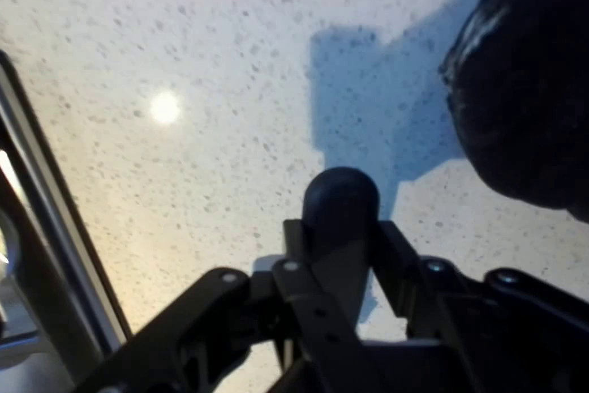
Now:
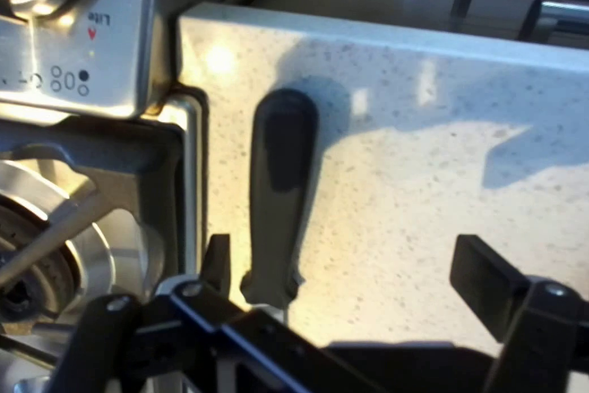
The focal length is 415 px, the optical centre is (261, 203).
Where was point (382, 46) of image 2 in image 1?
out of view
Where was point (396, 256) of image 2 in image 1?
[263, 170]
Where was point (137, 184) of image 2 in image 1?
out of view
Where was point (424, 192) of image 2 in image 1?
[251, 87]
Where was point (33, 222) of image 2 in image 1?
out of view
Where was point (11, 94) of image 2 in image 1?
out of view
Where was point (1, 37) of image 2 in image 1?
out of view
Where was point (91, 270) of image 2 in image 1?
[3, 298]
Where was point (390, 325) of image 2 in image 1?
hidden
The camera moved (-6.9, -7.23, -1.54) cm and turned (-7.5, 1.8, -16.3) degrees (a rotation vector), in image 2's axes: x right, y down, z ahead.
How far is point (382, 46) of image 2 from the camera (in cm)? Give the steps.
Match in image 1: out of view, so can't triangulate
Estimated depth ≈ 16.4 cm
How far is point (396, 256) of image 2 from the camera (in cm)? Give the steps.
Match in image 1: (263, 170)
Lens distortion: small
Without the rotation = (263, 170) rotated by (7.5, -1.8, 16.3) degrees = (267, 115)
Parallax in y = 115 − 256 = -141 px
Pixels from centre = 115 − 203 = -88 px
Depth = (focal length × move down − pixels from centre × move ahead) / parallax = (415 × (-7.23) − (-88) × (-1.54)) / (-141) = (-3000.45 − 135.52) / (-141) = -3135.97 / (-141) = 22.2 cm
